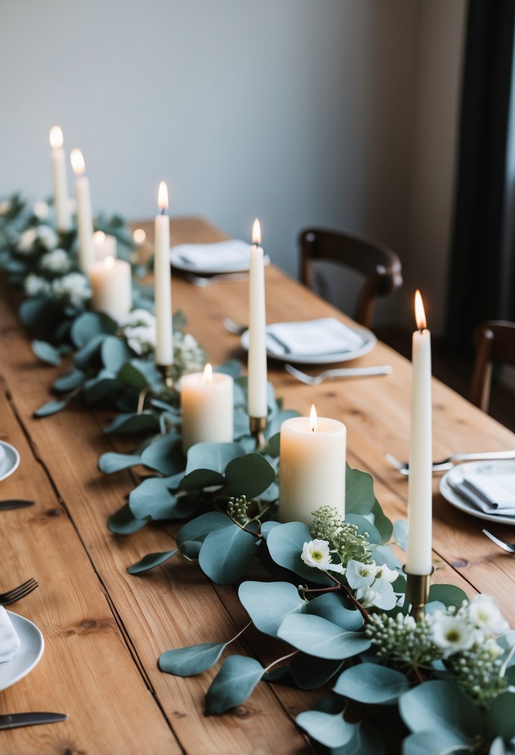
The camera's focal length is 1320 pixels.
Of the napkin on plate at (312, 338) and the wooden chair at (355, 259), which one is farther from the camera?
[A] the wooden chair
[B] the napkin on plate
[A] the wooden chair
So how long's the napkin on plate at (312, 338)?
[A] 0.3 meters
[B] 1.3 meters
[C] 0.7 meters
[D] 0.2 meters
[D] 0.2 meters
How big is the silver fork at (337, 373) along its longest side?
[A] 0.2 meters
[B] 0.7 meters
[C] 0.4 meters
[D] 0.1 meters
[A] 0.2 meters
Find the depth of the silver fork at (337, 373).
[A] 2.4 meters
[B] 4.5 meters
[C] 8.5 meters
[A] 2.4 meters
